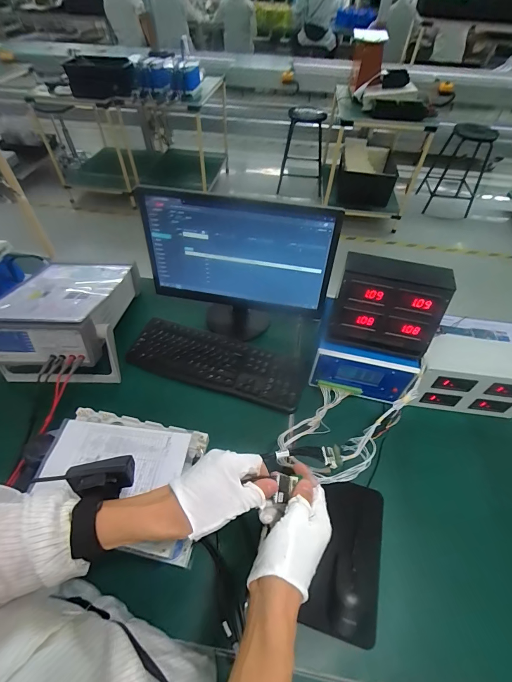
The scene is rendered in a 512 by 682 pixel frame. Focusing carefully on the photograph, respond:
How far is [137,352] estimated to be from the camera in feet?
2.680

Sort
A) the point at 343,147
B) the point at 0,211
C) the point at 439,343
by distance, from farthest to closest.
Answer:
the point at 343,147 > the point at 0,211 > the point at 439,343

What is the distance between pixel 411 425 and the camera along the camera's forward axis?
70.9 centimetres

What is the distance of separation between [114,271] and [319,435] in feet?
2.284

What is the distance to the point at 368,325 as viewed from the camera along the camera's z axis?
62.8 cm

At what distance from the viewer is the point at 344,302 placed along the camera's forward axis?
0.613m

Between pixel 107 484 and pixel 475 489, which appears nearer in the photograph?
pixel 107 484

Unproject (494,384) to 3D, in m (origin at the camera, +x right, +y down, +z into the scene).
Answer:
(0.480, 0.088, 0.650)

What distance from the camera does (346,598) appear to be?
51.4cm

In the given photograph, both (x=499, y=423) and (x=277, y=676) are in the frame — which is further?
(x=499, y=423)

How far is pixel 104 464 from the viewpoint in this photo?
15.09 inches

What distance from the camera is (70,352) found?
0.676 meters

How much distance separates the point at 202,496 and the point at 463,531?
0.592 m

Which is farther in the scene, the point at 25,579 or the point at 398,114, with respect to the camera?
the point at 398,114

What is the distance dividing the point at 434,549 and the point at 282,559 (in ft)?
1.543

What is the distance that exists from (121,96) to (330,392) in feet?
8.132

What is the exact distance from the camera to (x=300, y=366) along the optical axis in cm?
78.6

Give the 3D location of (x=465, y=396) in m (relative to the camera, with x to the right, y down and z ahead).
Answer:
(0.448, 0.118, 0.689)

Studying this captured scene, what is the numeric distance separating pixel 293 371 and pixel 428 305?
32.7cm

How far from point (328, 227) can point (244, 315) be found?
34.4cm

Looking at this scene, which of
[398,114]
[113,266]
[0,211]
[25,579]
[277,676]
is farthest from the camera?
[398,114]

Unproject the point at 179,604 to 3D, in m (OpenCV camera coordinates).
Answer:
(-0.124, 0.431, 0.527)

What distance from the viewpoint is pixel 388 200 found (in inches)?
88.85
